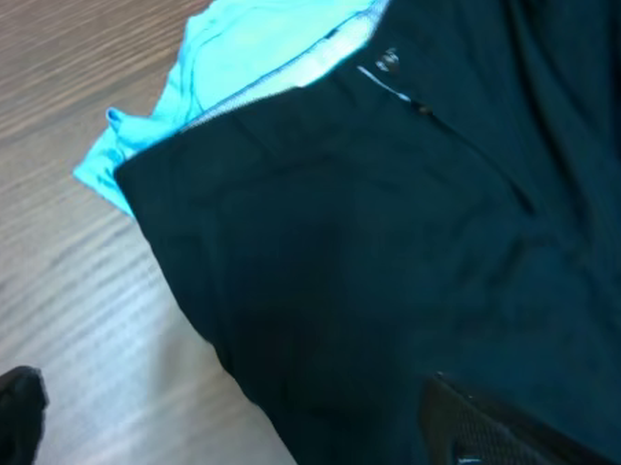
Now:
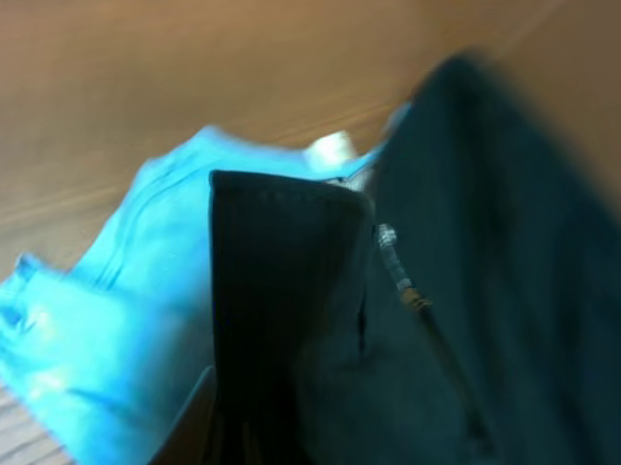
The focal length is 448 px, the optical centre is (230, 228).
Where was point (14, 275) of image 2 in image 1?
[109, 126]
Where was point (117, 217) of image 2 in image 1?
[177, 68]
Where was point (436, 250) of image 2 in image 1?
[471, 45]
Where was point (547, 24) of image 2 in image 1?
out of view
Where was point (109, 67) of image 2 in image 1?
out of view
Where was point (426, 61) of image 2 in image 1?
out of view
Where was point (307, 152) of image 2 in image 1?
out of view
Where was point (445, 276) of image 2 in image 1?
[483, 66]
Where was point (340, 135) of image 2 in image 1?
out of view
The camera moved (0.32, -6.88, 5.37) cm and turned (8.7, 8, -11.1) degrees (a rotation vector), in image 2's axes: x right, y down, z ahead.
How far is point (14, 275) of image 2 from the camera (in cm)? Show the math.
Match in image 1: (109, 126)
Lens distortion: small
Corrected for the turn = (109, 126) rotated by (-8.7, -8, 11.1) degrees = (60, 165)
Shift in y = 165 - 275 = -110 px
Pixels from centre = 165 - 228 = -63 px
Depth = (focal length * move down - pixels from centre * move ahead) / shift = (448 * (-6.88) - (-63) * 5.37) / (-110) = (-3082.24 - (-338.31)) / (-110) = -2743.93 / (-110) = 24.9 cm
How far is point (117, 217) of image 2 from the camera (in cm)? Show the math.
Match in image 1: (177, 68)
Lens distortion: small
Corrected for the turn = (177, 68) rotated by (-8.7, -8, 11.1) degrees = (141, 126)
Shift in y = 126 - 217 = -91 px
Pixels from centre = 126 - 228 = -102 px
Depth = (focal length * move down - pixels from centre * move ahead) / shift = (448 * (-6.88) - (-102) * 5.37) / (-91) = (-3082.24 - (-547.74)) / (-91) = -2534.5 / (-91) = 27.9 cm
